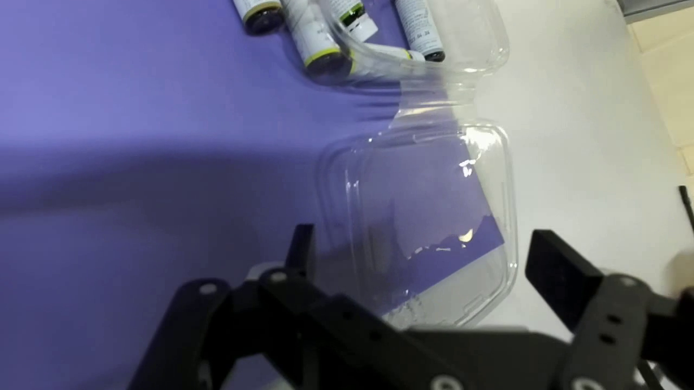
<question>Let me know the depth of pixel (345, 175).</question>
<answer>The scene depth at pixel (345, 175) is 25.0 cm.</answer>
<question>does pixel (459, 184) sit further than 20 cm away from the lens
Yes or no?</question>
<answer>Yes</answer>
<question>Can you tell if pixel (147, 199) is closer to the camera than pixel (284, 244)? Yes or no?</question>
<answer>Yes</answer>
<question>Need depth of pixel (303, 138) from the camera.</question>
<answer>From where the picture was taken, pixel (303, 138) is about 23.7 cm away.</answer>
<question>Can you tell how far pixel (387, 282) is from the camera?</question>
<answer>The depth of pixel (387, 282) is 24.8 cm.</answer>
